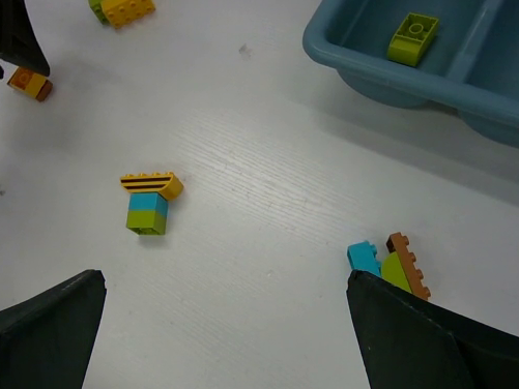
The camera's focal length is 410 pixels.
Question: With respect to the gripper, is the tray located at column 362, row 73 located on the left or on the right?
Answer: right

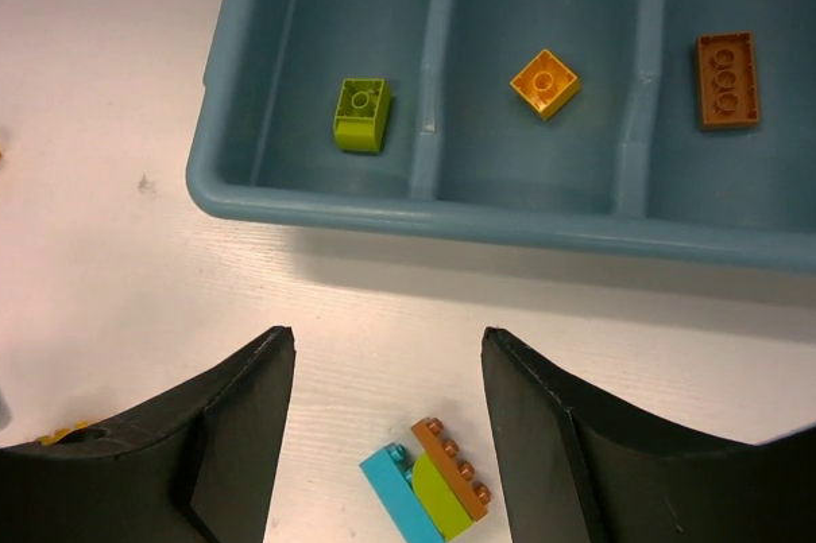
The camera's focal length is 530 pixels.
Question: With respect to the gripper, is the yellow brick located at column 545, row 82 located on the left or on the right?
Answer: right

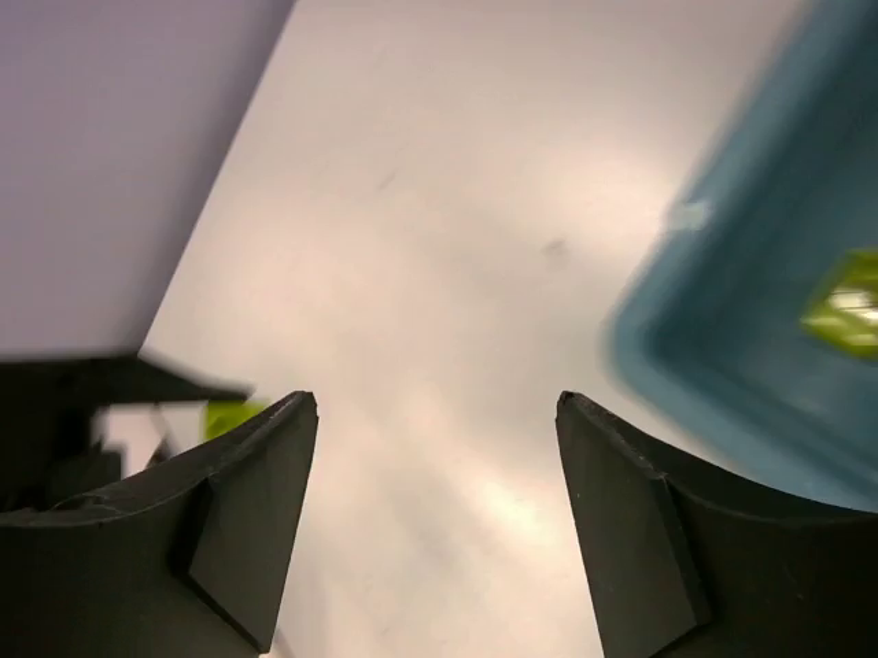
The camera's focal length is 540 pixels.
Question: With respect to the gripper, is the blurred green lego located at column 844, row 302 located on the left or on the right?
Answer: right

